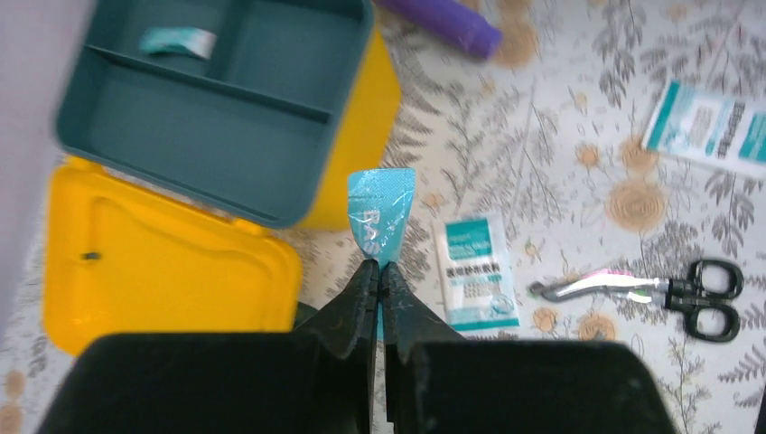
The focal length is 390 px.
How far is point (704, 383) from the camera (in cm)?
28.8
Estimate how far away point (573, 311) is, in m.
0.311
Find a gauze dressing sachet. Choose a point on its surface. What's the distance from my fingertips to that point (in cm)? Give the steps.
Where the fingertips would meet: at (379, 270), depth ≈ 14.9 cm
Gauze dressing sachet: at (471, 249), depth ≈ 33.0 cm
Ahead = object depth − fingertip depth = 33.0 − 14.9 = 18.1 cm
Right of the fingertips ≈ 7.6 cm
Down from the fingertips ≈ 0.5 cm
Distance = √(ahead² + right² + down²) = √(18.1² + 7.6² + 0.5²) = 19.6 cm
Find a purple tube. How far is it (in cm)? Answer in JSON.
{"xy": [455, 32], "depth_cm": 32.6}
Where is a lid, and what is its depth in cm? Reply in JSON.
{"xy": [158, 267], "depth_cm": 30.0}
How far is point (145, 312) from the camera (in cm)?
31.0
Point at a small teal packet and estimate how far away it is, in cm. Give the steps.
Pixel: (381, 187)
Opposite edges: (350, 219), (407, 219)
Span in the image = 407 − 350 = 57 px
Actual span ≈ 2.1 cm
Depth = focal length × actual span / span in the image = 390 × 2.1 / 57 = 14.4 cm
